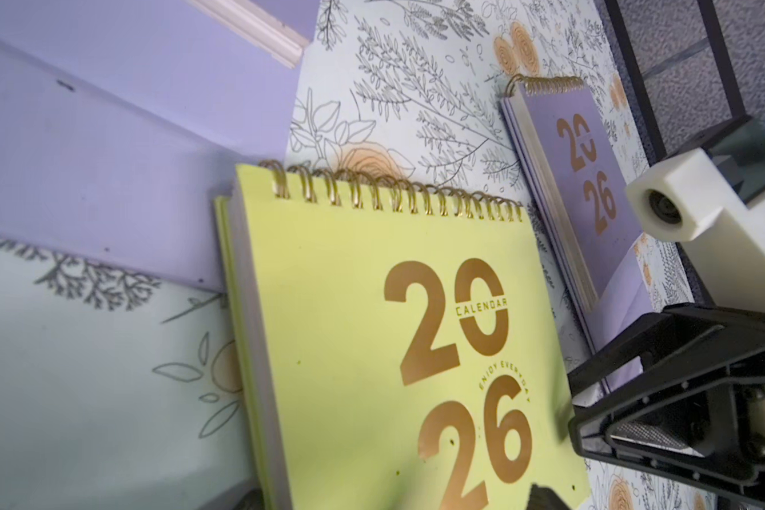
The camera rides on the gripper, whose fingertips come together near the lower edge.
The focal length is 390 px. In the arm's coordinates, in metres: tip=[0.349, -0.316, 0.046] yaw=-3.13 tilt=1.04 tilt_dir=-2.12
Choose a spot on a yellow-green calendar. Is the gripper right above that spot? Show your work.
Yellow-green calendar: at (410, 402)
Where the gripper would land: (367, 500)
Gap right in the image ≈ 0.014 m
Gap up in the image ≈ 0.025 m
Image right, in the arm's axes = (cos(yaw), sin(yaw)) = (cos(-3.13), sin(-3.13)) = (-1.000, -0.012)
Image up, in the arm's axes = (-sin(yaw), cos(yaw)) = (0.012, -1.000)
Move = gap right × image right + gap up × image up = 0.014 × (-1.000, -0.012) + 0.025 × (0.012, -1.000) = (-0.014, -0.025) m
New position = tip + move = (0.349, -0.316) + (-0.014, -0.025) = (0.335, -0.341) m
Length of the move = √((-0.014)² + (-0.025)²) = 0.029 m
Lined up (within 0.02 m)? 0.029 ≥ 0.02, so no
